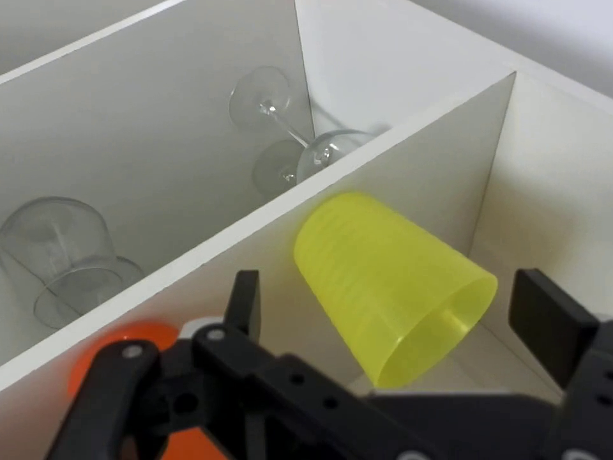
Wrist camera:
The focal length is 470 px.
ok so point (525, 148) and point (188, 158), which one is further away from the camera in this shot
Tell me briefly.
For point (525, 148) versus point (188, 158), the deeper object is point (188, 158).

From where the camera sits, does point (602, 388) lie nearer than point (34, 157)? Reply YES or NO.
YES

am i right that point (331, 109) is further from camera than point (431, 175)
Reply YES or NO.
YES

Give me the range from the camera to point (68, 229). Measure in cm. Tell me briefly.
Point (68, 229) lies at roughly 41.4 centimeters from the camera.

